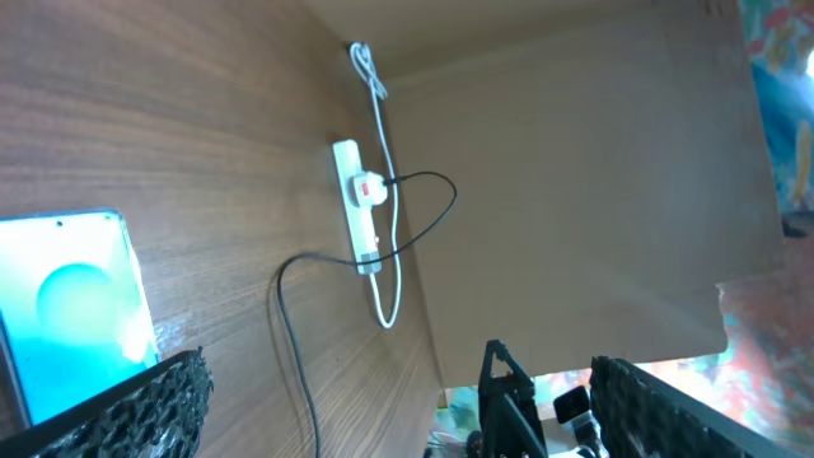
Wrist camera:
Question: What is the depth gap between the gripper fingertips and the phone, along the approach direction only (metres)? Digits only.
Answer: 0.088

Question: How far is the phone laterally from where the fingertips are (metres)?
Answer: 0.165 left

